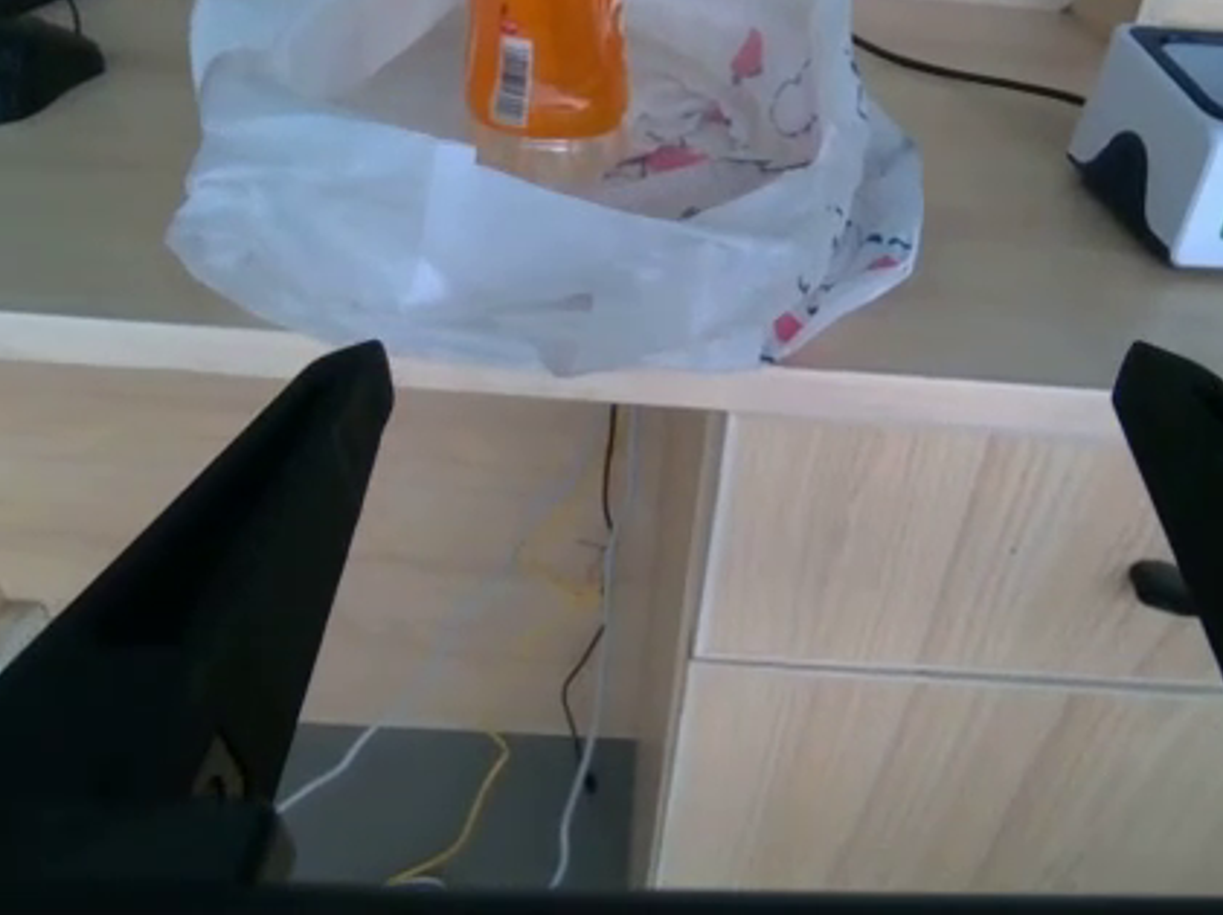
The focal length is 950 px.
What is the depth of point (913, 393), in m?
0.307
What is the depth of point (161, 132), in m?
0.411
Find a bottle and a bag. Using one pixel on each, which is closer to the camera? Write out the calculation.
Bottle: at (547, 53), depth ≈ 37.3 cm
Bag: at (364, 236), depth ≈ 19.7 cm
Comparison: 19.7 < 37.3
Closer: bag
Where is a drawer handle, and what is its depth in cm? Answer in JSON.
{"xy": [1146, 576], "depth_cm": 36.1}
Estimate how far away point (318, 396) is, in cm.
11.1
